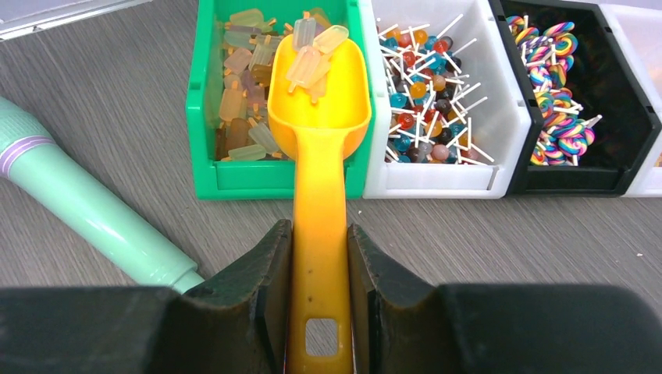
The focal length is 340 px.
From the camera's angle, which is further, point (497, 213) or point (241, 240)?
point (497, 213)

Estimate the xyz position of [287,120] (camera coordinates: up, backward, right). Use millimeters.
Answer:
(42, -201, -23)

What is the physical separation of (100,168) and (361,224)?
20.8 centimetres

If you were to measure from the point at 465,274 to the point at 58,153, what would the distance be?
31.2 cm

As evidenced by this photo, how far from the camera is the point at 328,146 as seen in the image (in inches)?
6.43

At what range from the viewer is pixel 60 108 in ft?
0.889

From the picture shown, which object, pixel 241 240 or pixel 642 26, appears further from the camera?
pixel 642 26

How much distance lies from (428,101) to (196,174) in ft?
0.634

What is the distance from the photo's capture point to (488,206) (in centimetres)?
30.1

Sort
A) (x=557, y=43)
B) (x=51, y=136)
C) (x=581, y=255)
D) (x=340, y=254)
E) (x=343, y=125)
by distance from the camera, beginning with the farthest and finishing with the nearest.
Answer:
(x=557, y=43) > (x=581, y=255) > (x=51, y=136) > (x=343, y=125) > (x=340, y=254)

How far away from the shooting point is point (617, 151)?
11.57 inches

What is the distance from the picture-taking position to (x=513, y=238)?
0.293 m

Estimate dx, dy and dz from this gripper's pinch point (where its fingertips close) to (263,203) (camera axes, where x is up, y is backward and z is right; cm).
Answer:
(0.8, -11.8, -4.7)

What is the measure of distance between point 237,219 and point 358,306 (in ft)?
0.611

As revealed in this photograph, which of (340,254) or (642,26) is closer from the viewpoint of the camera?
(340,254)

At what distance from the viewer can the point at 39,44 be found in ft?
0.956

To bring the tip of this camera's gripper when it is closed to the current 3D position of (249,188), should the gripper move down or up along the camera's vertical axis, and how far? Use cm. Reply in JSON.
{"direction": "up", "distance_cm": 2.0}

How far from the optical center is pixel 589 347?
3.0 centimetres

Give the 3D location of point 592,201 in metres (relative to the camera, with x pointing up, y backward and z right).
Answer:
(-0.010, -0.323, 0.256)

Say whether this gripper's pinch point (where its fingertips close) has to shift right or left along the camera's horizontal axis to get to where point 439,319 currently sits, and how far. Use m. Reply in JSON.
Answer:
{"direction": "right", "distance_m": 0.016}

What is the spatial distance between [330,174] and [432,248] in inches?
6.29

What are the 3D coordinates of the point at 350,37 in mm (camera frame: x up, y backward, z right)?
(116, -253, 18)

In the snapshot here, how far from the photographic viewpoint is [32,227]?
0.233 metres

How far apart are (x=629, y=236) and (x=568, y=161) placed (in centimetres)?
9.3

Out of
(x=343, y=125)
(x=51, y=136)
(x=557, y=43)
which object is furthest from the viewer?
(x=557, y=43)

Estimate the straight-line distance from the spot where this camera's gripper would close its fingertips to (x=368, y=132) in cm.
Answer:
10.5

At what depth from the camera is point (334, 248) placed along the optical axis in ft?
0.421
